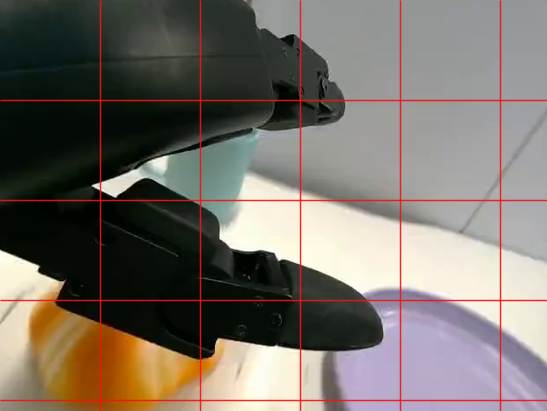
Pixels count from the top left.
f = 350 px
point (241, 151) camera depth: 30.1 cm
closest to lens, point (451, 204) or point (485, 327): point (485, 327)
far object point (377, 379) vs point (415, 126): point (415, 126)
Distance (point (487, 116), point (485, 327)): 26.1 cm
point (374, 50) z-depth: 39.9 cm
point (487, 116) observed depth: 41.6 cm
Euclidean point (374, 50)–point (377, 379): 34.5 cm
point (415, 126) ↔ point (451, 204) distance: 12.5 cm
